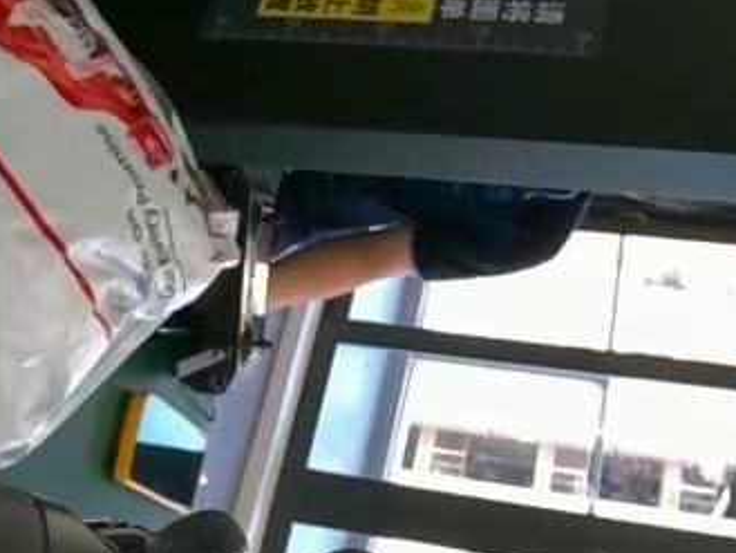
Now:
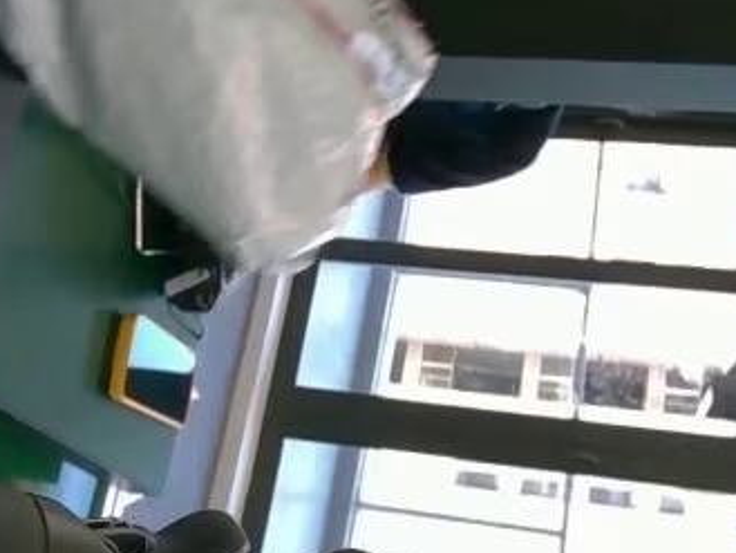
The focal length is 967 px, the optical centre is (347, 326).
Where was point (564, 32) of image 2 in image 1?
[611, 117]
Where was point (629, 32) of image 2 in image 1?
[680, 119]
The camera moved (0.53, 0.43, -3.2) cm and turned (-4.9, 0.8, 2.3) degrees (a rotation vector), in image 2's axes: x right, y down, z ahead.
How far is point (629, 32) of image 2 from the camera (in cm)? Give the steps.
Same point in image 1: (680, 119)
Lens distortion: small
Corrected for the turn = (680, 119) rotated by (4.9, -0.8, -2.3) degrees = (662, 19)
Shift in x = 662 − 629 = 33 px
Pixels from centre = 662 − 347 = 315 px
Depth = (focal length × move right − pixels from centre × move ahead) / shift = (967 × 0.53 − 315 × (-3.2)) / 33 = (512.51 − (-1008)) / 33 = 1520.51 / 33 = 46.1 cm
